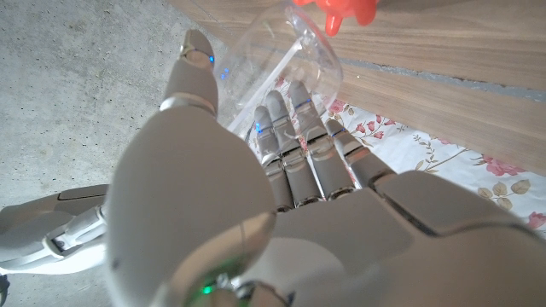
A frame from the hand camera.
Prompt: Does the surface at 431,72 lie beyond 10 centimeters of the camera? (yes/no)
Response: yes

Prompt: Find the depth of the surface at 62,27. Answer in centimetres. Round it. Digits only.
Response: 50

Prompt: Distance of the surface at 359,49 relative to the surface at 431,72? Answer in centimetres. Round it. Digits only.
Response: 8

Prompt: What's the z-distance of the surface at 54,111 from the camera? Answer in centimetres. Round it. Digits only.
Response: 56

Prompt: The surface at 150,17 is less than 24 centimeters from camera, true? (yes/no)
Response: no

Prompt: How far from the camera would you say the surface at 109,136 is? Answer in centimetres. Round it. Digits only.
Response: 67

